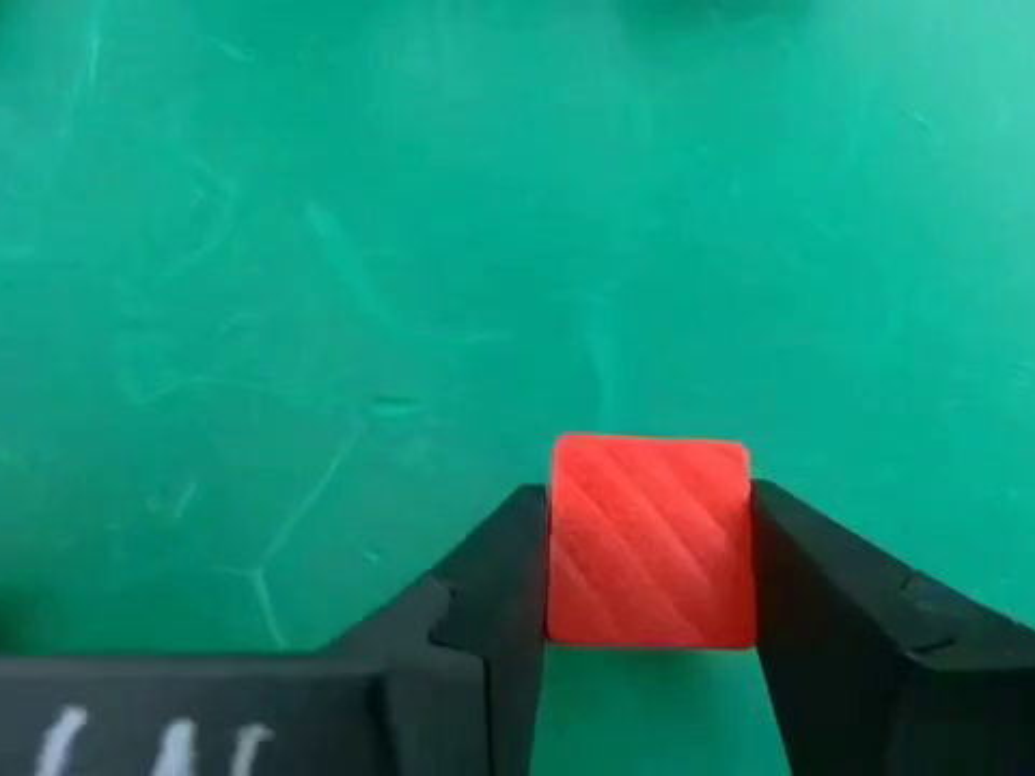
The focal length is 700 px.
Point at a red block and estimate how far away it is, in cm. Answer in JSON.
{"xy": [652, 589], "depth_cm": 9.5}
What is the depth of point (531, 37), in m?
0.158
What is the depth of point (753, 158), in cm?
15.3
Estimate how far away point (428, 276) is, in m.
0.135
